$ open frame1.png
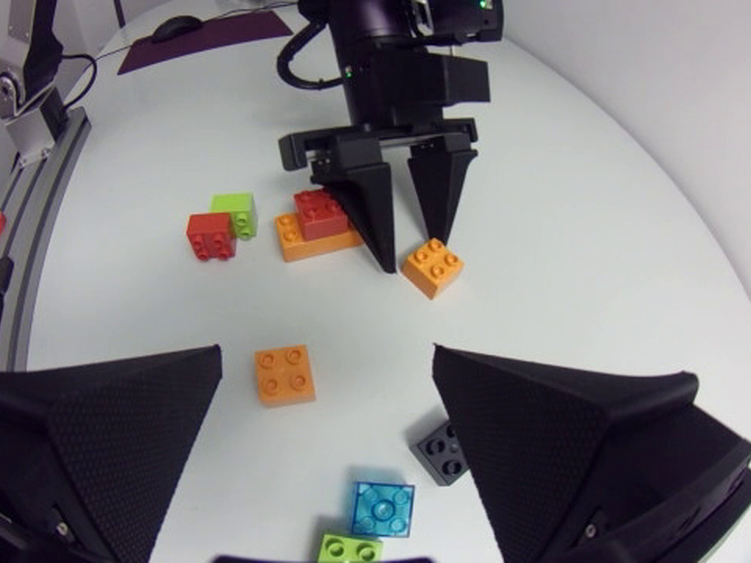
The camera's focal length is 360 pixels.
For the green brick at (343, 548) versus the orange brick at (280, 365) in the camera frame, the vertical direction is down.
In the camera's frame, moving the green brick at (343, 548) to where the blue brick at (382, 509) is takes 0.020 metres right, 0.016 metres up and 0.014 metres forward.
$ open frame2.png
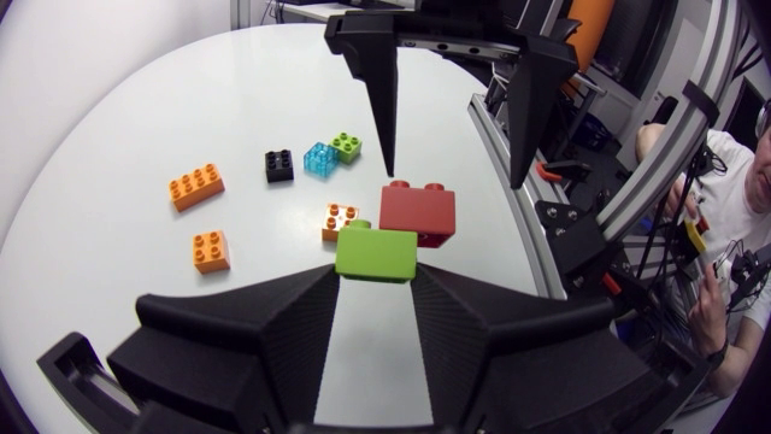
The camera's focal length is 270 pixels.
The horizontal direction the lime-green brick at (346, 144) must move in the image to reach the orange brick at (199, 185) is left.
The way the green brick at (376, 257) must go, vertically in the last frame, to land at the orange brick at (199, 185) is up.
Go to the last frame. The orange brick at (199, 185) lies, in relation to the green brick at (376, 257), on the left side of it in the image.
